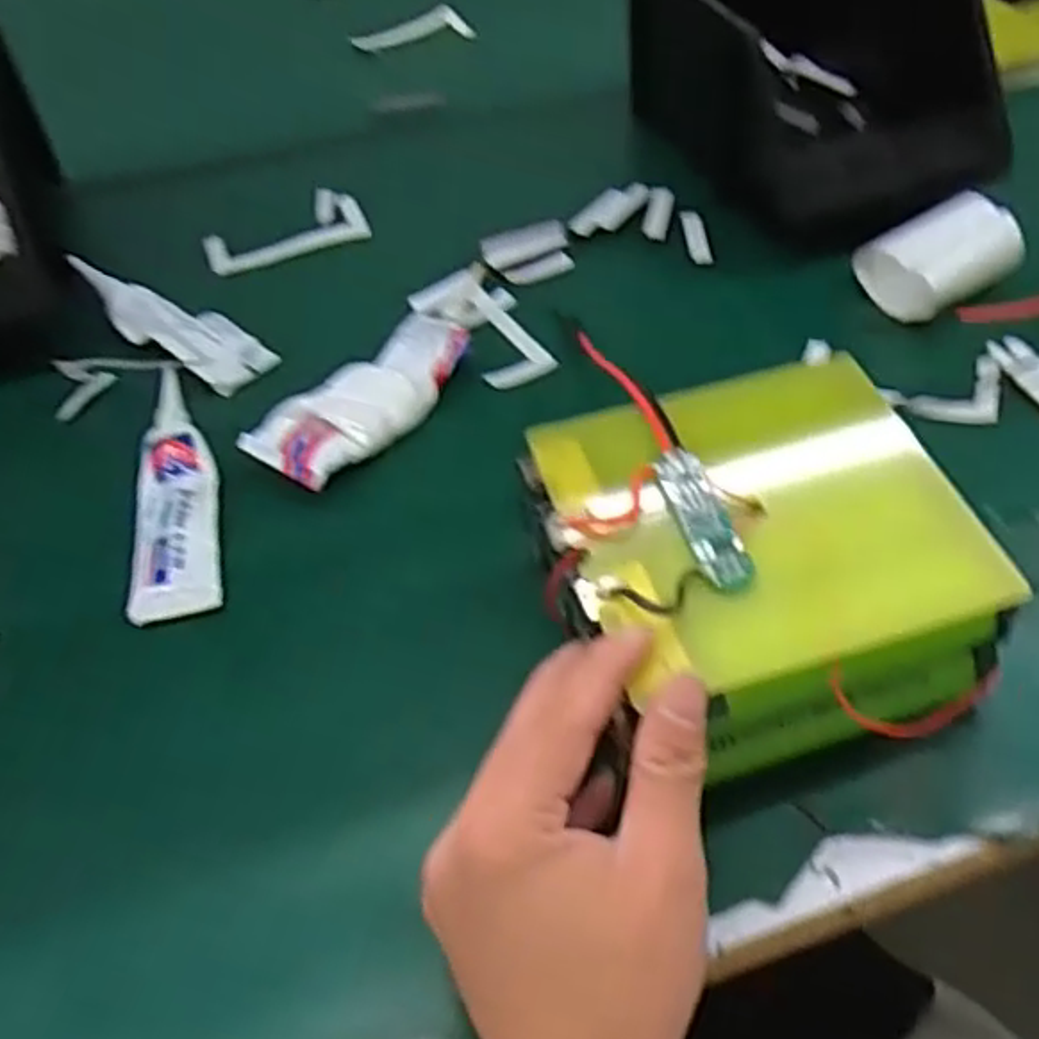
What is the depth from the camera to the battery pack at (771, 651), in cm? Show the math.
Edges: (564, 622), (979, 515)
True span across the line of sight ≈ 16.3 cm
Span in pixels = √((979 - 564)² + (622 - 515)²) = 429 px
Focal length ≈ 1040 px
Depth = focal length × true span / span in pixels = 1040 × 16.3 / 429 = 39.5 cm
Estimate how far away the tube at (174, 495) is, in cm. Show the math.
Edges: (170, 364), (150, 625)
True span across the line of sight ≈ 12.7 cm
Span in pixels = √((170 - 150)² + (625 - 364)²) = 262 px
Depth = focal length × true span / span in pixels = 1040 × 12.7 / 262 = 50.4 cm
